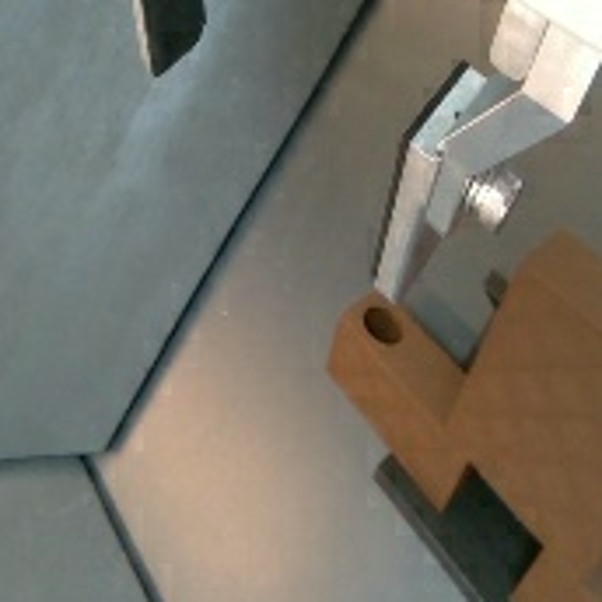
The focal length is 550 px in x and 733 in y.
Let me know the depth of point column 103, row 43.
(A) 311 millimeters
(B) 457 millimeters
(A)
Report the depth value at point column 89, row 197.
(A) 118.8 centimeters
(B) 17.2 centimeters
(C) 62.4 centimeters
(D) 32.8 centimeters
(D)
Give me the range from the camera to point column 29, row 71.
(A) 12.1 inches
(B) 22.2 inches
(A)
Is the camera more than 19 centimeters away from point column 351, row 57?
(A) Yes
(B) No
(A)
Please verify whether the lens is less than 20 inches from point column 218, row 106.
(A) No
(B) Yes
(B)
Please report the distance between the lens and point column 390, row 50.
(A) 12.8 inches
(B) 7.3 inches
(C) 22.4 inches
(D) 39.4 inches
(A)
